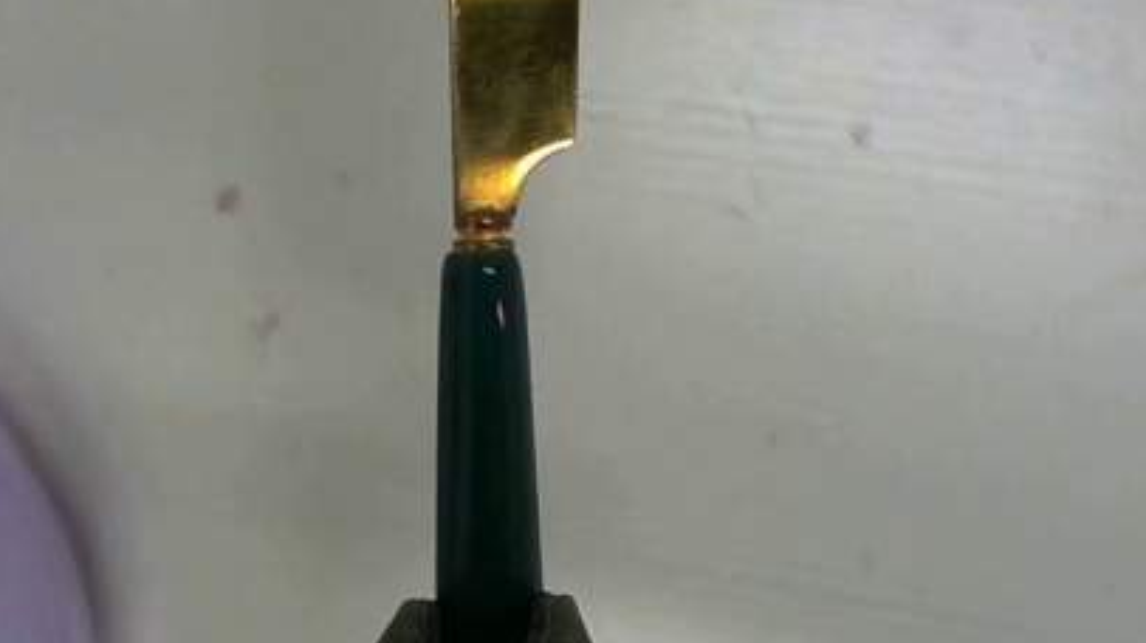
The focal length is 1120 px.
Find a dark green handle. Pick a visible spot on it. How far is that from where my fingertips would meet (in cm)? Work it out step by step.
Where the fingertips would meet: pixel (494, 623), depth ≈ 14.9 cm
Dark green handle: pixel (486, 571), depth ≈ 13.9 cm
Ahead = object depth − fingertip depth = 13.9 − 14.9 = -1.0 cm
Right of the fingertips ≈ -0.1 cm
Down from the fingertips ≈ -0.8 cm
Total distance = √(ahead² + right² + down²) = √((-1.0)² + (-0.1)² + (-0.8)²) = 1.3 cm
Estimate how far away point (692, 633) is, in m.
0.239
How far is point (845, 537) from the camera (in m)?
0.234
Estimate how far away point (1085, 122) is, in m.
0.218
